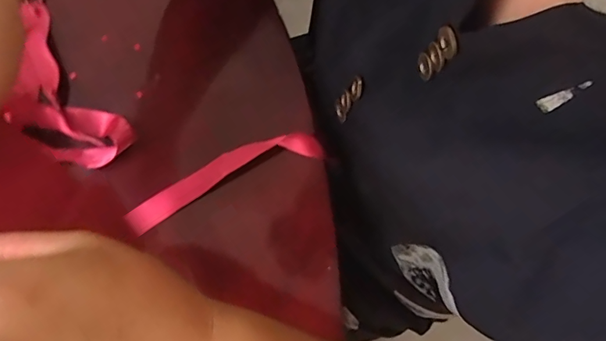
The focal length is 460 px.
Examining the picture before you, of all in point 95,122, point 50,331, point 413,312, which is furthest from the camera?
point 413,312

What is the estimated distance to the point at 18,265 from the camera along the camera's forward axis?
0.569ft

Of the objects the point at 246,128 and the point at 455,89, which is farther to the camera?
the point at 246,128

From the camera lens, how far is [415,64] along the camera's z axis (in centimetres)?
24.2

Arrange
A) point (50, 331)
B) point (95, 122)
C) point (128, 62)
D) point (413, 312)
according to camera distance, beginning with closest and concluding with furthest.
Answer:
1. point (50, 331)
2. point (95, 122)
3. point (128, 62)
4. point (413, 312)

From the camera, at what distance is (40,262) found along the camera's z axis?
0.178 m

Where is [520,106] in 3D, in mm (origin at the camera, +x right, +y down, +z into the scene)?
(95, -28, 199)

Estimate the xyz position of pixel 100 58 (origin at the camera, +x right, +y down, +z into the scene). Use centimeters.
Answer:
(-17.2, -9.5, 39.0)

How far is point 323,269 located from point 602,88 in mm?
231

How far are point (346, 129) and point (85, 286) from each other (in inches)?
6.80

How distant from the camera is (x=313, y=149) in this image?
0.360m

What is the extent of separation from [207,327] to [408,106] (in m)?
0.148

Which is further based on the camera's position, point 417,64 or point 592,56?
point 417,64

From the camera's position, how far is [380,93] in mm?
254

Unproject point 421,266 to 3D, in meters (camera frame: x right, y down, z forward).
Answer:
(0.085, 0.069, 0.327)

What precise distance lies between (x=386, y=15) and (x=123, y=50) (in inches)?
9.96

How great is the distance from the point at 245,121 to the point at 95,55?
0.140 metres

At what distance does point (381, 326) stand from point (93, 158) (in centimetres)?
42.1

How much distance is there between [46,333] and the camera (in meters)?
0.166

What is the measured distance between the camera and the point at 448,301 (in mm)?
293

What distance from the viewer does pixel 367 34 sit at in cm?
25.4

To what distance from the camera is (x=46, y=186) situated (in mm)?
385

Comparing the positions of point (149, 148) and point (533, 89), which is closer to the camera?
point (533, 89)
